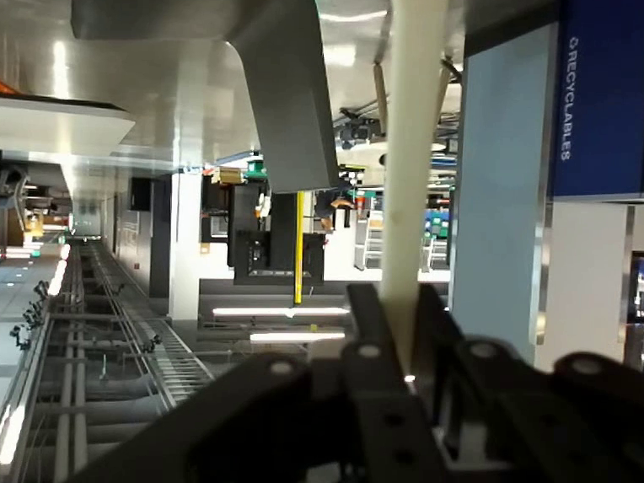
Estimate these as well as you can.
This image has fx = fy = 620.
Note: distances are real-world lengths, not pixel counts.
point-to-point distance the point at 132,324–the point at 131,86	3.7 metres
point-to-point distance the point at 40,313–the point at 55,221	1.5 metres
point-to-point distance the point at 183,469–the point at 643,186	2.2 metres
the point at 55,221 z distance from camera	8.0 metres
